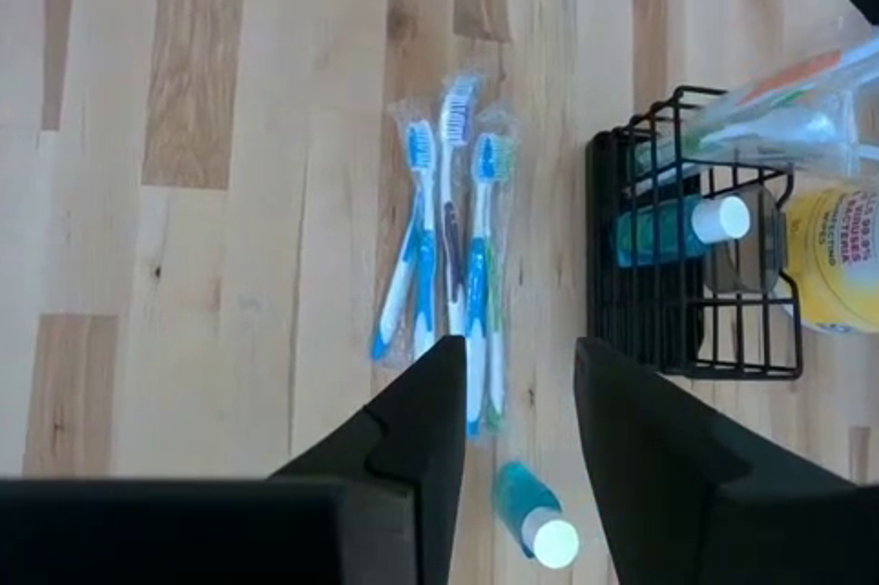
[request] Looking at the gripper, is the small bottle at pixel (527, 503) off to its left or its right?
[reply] right
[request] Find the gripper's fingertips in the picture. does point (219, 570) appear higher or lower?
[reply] lower
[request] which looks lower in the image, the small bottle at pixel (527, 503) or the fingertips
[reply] the small bottle at pixel (527, 503)
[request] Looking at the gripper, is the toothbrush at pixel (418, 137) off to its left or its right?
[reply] left
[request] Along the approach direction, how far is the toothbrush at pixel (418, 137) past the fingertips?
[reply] 25.5 centimetres
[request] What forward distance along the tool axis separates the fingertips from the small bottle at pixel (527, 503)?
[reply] 14.7 centimetres
